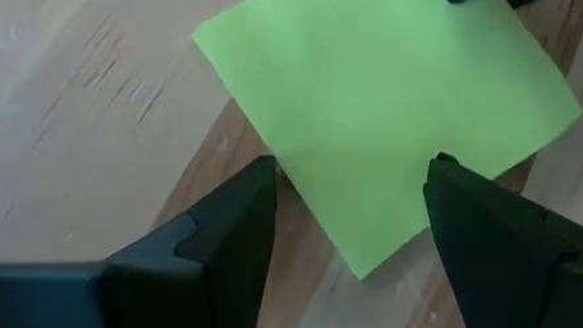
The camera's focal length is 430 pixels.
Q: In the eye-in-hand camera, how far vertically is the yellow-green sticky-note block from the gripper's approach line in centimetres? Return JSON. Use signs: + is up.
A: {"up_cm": 2.4}
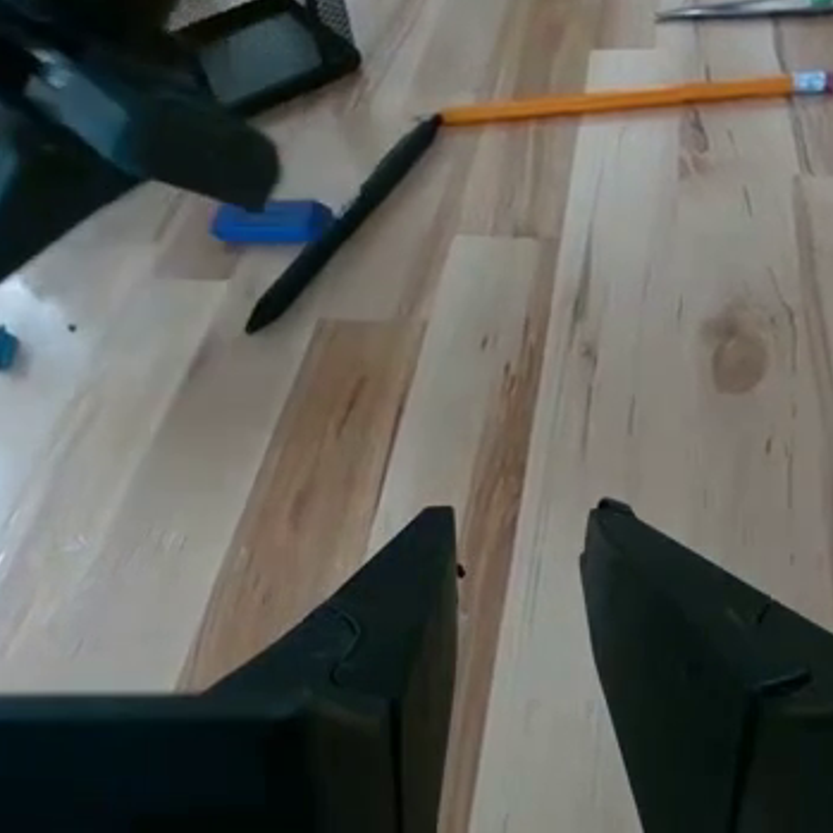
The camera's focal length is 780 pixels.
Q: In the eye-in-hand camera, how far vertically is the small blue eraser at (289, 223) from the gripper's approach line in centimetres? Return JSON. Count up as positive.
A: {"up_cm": 1.9}
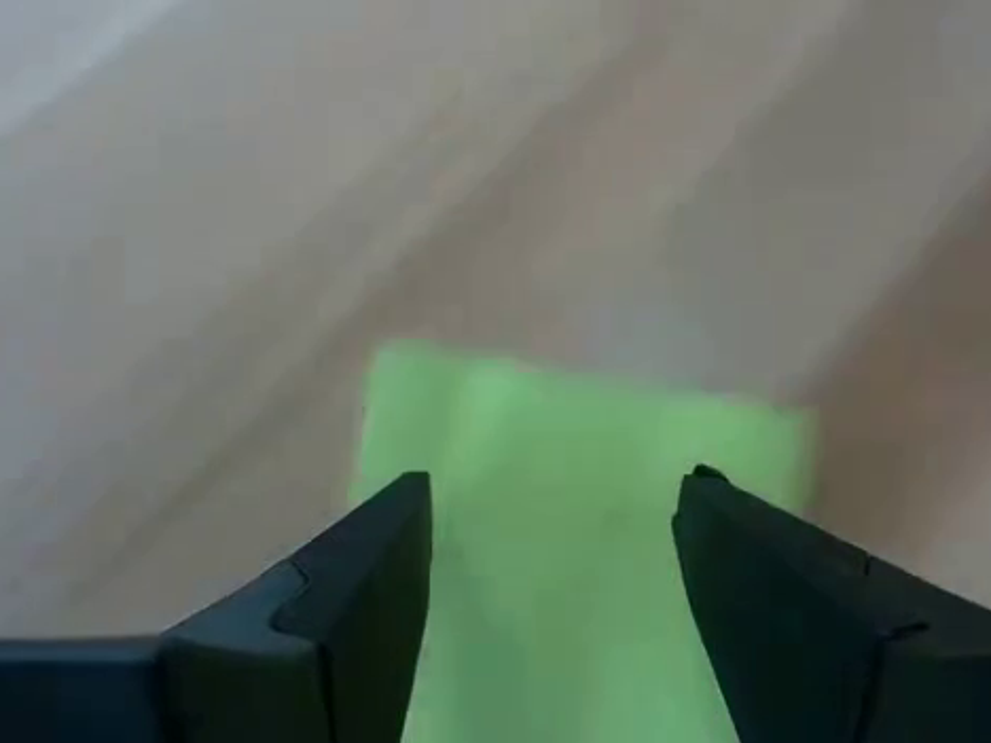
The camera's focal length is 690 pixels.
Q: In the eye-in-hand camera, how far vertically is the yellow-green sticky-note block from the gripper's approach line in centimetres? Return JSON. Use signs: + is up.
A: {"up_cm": -2.8}
